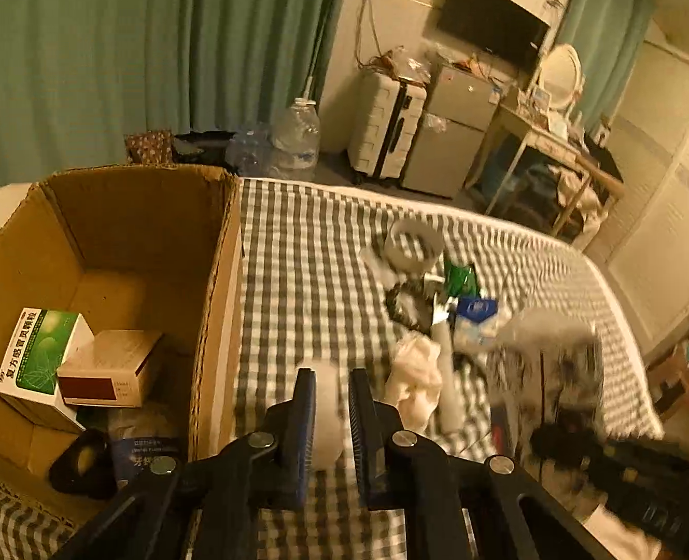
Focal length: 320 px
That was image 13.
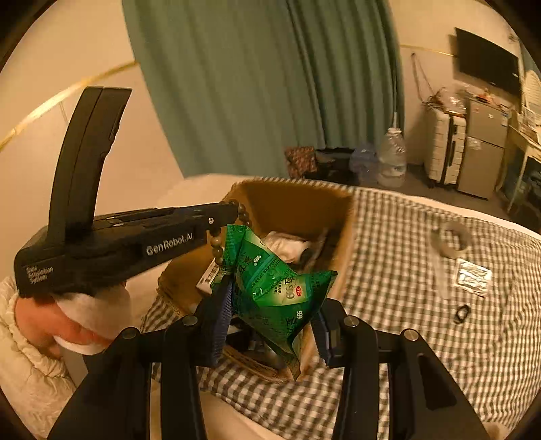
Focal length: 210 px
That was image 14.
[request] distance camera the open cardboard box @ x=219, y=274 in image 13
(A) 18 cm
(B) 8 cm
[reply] (A) 18 cm
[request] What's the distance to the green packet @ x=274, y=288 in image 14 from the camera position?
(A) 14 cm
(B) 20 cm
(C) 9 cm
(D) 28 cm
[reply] (C) 9 cm
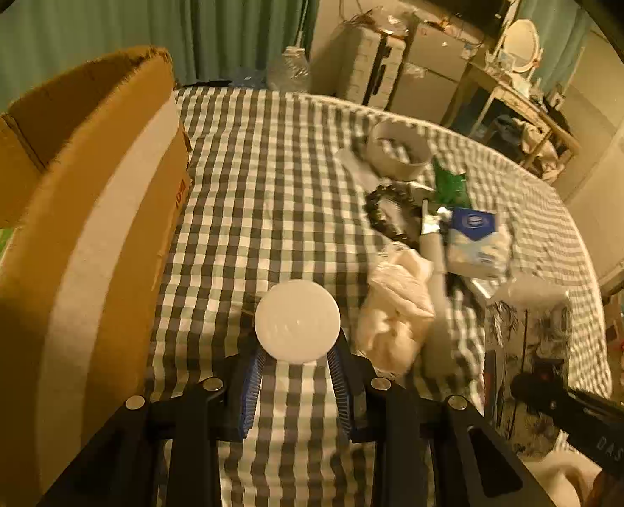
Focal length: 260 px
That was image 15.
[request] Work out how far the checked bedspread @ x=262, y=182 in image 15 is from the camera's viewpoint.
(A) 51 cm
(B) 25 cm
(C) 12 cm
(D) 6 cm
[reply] (B) 25 cm
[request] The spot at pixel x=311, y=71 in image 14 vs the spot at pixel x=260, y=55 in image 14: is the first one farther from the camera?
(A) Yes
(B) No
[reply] (A) Yes
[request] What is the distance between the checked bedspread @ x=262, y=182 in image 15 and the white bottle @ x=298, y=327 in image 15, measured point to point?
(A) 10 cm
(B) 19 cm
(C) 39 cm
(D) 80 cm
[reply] (B) 19 cm
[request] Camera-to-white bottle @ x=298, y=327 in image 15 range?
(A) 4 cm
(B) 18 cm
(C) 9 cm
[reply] (C) 9 cm
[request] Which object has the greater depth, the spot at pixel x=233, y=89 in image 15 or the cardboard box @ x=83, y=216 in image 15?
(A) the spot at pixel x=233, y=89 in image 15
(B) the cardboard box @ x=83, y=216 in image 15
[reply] (A) the spot at pixel x=233, y=89 in image 15
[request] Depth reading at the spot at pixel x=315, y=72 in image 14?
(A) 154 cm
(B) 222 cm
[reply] (A) 154 cm
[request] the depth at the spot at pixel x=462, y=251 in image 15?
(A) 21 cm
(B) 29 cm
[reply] (A) 21 cm
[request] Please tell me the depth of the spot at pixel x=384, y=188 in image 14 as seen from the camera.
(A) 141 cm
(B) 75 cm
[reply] (A) 141 cm
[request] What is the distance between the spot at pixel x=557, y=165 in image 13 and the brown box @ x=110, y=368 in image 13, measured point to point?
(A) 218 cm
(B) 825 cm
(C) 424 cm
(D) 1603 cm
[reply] (A) 218 cm
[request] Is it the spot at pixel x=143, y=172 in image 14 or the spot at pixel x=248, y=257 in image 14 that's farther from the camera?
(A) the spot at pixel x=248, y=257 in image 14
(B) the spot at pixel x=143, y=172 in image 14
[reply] (B) the spot at pixel x=143, y=172 in image 14
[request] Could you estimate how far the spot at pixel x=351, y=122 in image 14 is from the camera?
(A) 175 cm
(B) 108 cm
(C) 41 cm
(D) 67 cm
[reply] (A) 175 cm
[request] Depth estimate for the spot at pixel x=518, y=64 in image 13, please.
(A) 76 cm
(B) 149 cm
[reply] (B) 149 cm
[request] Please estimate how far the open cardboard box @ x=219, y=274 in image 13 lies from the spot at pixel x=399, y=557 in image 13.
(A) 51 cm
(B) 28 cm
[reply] (B) 28 cm
